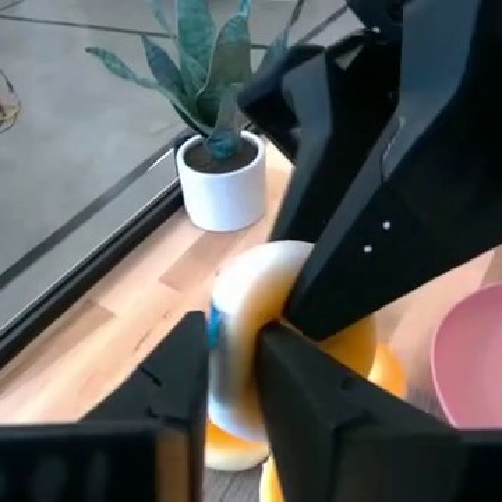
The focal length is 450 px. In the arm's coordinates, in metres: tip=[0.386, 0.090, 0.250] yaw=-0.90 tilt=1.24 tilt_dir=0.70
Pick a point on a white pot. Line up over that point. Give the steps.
White pot: pixel (226, 194)
Spot straight below the gripper: (236, 333)
Offset right in the picture ≈ 0.008 m (as if seen from straight overhead; perspective puts the point's pixel left of the landing spot)
Offset up in the picture ≈ 0.327 m
Picture right, in the arm's axes = (cos(yaw), sin(yaw)) = (cos(-0.90), sin(-0.90)) = (0.622, -0.783)
Picture up, in the arm's axes = (-sin(yaw), cos(yaw)) = (0.783, 0.622)
Move = offset right × picture right + offset up × picture up = 0.008 × (0.622, -0.783) + 0.327 × (0.783, 0.622) = (0.261, 0.197) m
Goal = tip + move = (0.386, 0.090) + (0.261, 0.197) = (0.647, 0.287) m
Distance to move = √(0.261² + 0.197²) = 0.327 m
Lined up to begin with (within 0.02 m)? 0.327 ≥ 0.02, so no
